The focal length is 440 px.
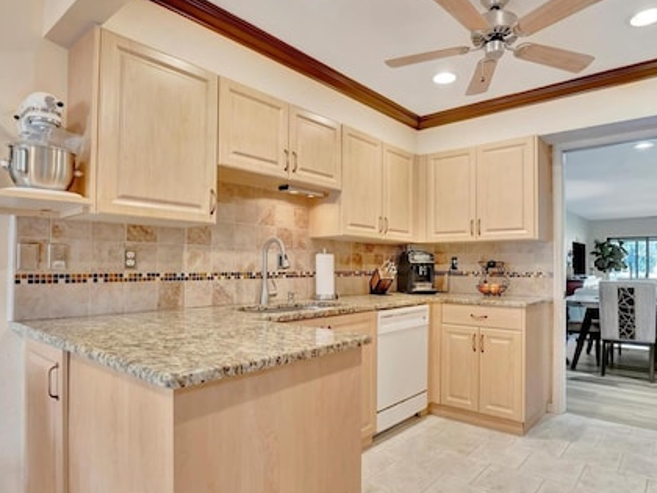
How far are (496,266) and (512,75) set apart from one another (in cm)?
150

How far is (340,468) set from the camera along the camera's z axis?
143 centimetres

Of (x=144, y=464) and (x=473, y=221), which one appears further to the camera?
(x=473, y=221)

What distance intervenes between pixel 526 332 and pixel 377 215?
1356 mm

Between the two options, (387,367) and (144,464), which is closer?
(144,464)

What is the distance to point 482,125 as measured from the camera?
3.49m

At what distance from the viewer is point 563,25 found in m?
2.26

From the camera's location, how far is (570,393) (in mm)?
3718

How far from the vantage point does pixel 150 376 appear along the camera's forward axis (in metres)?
1.05

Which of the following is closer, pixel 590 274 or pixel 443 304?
pixel 443 304

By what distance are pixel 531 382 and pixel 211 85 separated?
8.98 ft

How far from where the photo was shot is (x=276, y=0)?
224 cm

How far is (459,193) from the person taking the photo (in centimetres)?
351

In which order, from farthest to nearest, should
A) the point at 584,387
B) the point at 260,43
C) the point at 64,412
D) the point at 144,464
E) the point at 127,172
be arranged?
the point at 584,387 > the point at 260,43 > the point at 127,172 > the point at 64,412 > the point at 144,464

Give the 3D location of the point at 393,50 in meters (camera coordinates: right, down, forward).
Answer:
(0.41, -1.18, 2.66)

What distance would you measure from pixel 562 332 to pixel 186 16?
329 centimetres

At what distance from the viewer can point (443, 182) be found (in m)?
3.63

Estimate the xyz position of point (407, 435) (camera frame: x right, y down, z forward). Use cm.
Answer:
(54, 128, 289)

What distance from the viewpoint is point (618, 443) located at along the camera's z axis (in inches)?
103

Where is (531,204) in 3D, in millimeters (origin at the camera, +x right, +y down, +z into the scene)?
(1493, -310, 3079)

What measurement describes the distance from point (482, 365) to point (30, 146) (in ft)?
9.16

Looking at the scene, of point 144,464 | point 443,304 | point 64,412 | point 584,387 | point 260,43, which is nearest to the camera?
point 144,464

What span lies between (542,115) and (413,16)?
4.78 ft
